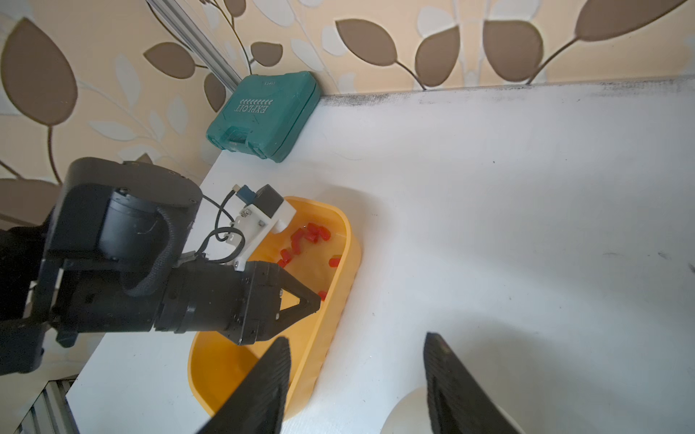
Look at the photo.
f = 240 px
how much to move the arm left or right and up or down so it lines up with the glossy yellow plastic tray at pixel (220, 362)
17.6 cm to the left, then 21.8 cm down

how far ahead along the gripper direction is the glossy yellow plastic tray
13.8 cm

